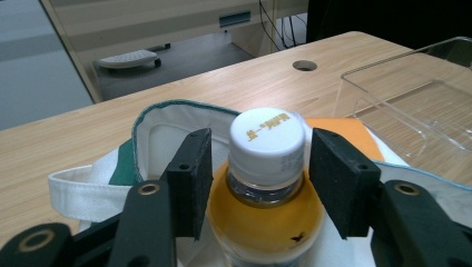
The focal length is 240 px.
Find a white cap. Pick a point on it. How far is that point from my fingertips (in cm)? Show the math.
Where the fingertips would meet: pixel (257, 149), depth ~ 11.4 cm
White cap: pixel (266, 131), depth ~ 7.7 cm
Forward = object depth - fingertip depth = 7.7 - 11.4 = -3.7 cm
Right of the fingertips ~ 0.0 cm
Down from the fingertips ~ -0.8 cm
Distance = sqrt(forward**2 + right**2 + down**2) = sqrt((-3.7)**2 + 0.0**2 + (-0.8)**2) = 3.8 cm
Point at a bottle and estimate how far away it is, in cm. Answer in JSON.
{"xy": [266, 211], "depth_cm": 8.6}
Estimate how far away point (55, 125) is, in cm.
37.5
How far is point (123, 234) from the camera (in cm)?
5.1
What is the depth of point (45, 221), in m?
0.250
